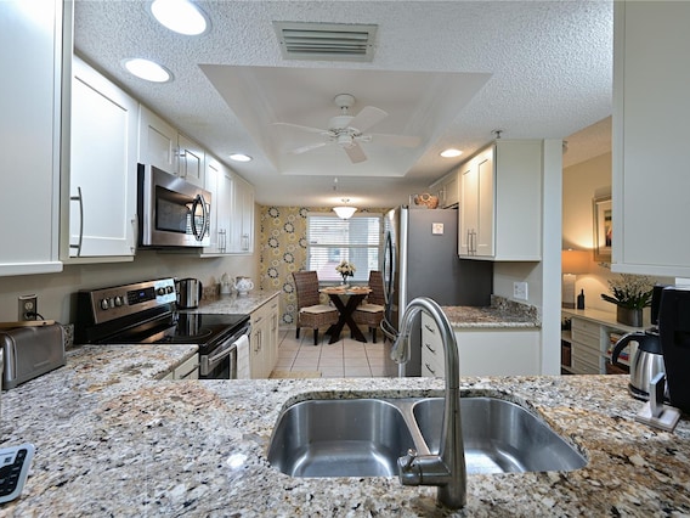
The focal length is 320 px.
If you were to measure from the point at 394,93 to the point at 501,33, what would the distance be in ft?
3.75

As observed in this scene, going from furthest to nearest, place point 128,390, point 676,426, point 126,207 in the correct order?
point 126,207
point 128,390
point 676,426

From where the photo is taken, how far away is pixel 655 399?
86 centimetres

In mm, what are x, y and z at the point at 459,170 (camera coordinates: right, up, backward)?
(1097, 838, -2985)

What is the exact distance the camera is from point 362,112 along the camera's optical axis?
1.99 m

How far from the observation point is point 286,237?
5.88m

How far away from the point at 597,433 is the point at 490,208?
1.85 metres

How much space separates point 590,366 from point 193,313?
349 cm

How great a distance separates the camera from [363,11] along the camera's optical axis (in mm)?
1127

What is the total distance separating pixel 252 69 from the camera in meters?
2.02

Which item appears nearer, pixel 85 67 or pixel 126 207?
pixel 85 67

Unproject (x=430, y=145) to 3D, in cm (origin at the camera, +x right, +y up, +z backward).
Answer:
(68, 89, -247)

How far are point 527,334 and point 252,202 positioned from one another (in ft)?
11.0

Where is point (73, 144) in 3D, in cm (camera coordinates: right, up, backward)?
(-111, 47, -134)

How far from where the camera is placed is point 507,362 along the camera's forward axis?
230 centimetres

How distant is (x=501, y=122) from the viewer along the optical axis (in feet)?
6.59

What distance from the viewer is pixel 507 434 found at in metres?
1.05

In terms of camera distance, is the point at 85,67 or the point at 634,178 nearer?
the point at 634,178

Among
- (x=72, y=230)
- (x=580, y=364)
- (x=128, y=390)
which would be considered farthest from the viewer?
(x=580, y=364)

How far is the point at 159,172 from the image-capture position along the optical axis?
186cm

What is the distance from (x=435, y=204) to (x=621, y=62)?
2304mm

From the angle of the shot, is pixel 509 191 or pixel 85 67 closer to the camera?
pixel 85 67

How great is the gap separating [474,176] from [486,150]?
0.25 meters
